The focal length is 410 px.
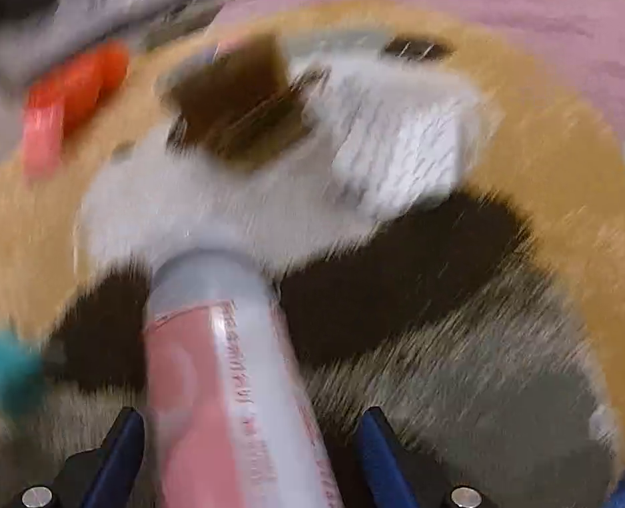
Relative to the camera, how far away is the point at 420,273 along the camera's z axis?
154 millimetres

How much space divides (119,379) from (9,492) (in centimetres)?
8.3

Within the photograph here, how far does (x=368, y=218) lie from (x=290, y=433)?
108mm

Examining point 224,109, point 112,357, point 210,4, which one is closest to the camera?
point 112,357

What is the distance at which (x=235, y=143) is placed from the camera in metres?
0.239

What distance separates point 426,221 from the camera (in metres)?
0.170

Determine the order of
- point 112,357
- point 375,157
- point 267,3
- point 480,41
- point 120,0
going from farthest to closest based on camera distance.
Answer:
point 267,3, point 480,41, point 375,157, point 112,357, point 120,0

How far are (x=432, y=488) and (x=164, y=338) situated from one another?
0.084m

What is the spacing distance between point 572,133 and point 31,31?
0.247 meters

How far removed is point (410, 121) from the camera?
21.5 cm

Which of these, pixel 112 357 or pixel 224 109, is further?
pixel 224 109

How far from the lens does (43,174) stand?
304mm

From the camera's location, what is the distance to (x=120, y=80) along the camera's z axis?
0.377 m

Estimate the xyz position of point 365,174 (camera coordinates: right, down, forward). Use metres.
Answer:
(0.026, -0.039, 0.196)

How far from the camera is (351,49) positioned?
0.293 m

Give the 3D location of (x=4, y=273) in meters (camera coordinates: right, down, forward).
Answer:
(-0.214, 0.006, 0.230)

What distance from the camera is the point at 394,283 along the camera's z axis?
155mm

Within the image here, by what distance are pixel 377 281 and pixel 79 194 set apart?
0.223 metres

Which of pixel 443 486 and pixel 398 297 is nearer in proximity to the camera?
pixel 443 486

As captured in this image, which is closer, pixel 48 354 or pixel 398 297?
pixel 398 297

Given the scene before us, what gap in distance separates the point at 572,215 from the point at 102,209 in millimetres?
261

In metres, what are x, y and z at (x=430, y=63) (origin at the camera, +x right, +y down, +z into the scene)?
(0.084, -0.134, 0.256)

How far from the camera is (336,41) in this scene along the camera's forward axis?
30.8cm
